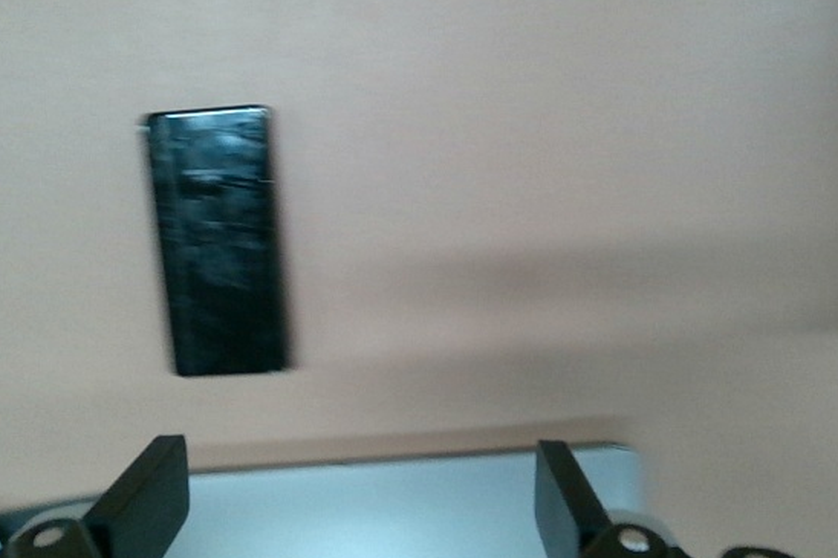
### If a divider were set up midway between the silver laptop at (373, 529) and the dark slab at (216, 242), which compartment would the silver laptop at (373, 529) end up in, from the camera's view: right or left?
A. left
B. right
B. right

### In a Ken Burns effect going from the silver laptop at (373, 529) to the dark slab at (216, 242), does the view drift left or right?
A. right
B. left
B. left

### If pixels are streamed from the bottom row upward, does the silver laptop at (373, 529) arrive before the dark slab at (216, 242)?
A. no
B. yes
B. yes

